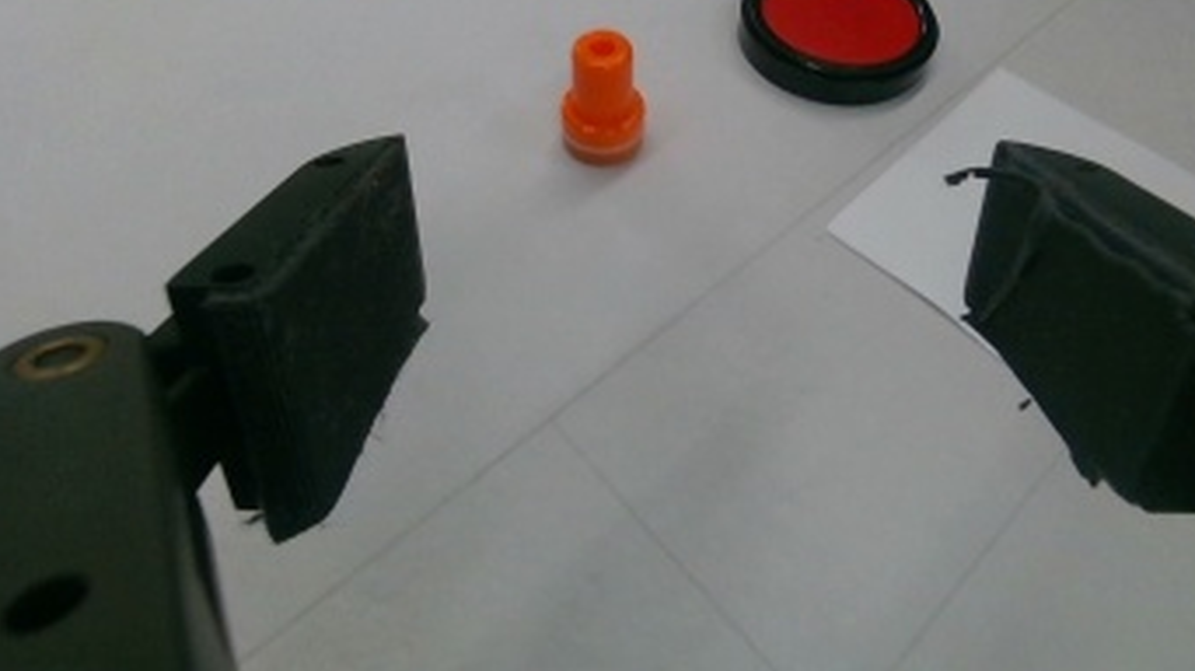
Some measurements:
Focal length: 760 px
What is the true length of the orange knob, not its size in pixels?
38mm or so.
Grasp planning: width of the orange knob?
Somewhere near 22mm.
